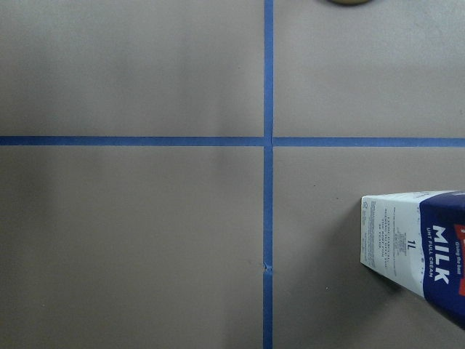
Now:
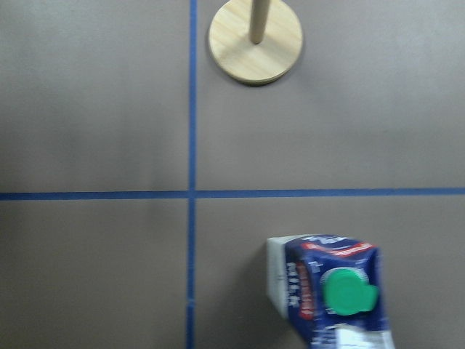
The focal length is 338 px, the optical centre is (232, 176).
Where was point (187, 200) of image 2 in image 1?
[262, 148]
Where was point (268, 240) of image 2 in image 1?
[365, 198]
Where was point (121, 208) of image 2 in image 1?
[183, 157]
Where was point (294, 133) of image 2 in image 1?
[396, 66]
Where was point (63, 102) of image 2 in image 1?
[108, 25]
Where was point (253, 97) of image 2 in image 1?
[345, 20]
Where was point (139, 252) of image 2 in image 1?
[206, 210]
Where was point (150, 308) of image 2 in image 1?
[219, 276]
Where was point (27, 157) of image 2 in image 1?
[67, 94]
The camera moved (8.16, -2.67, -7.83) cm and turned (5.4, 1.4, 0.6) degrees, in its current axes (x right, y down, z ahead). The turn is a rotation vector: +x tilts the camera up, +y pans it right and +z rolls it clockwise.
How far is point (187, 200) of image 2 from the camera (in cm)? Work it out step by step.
Same point in image 1: (262, 148)
Lens distortion: small
Corrected for the turn = (262, 148) rotated by (-5.4, -1.4, -0.6) degrees = (253, 180)
Shift in x = 253 - 187 = 66 px
Pixels from centre = 253 - 232 = 21 px
Depth = (focal length * move right - pixels from centre * move ahead) / shift = (338 * 8.16 - 21 * (-7.83)) / 66 = (2758.08 - (-164.43)) / 66 = 2922.51 / 66 = 44.3 cm
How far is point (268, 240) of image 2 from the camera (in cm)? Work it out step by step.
Same point in image 1: (365, 198)
Lens distortion: small
Corrected for the turn = (365, 198) rotated by (-5.4, -1.4, -0.6) degrees = (357, 229)
Shift in x = 357 - 268 = 89 px
Pixels from centre = 357 - 232 = 125 px
Depth = (focal length * move right - pixels from centre * move ahead) / shift = (338 * 8.16 - 125 * (-7.83)) / 89 = (2758.08 - (-978.75)) / 89 = 3736.83 / 89 = 42.0 cm
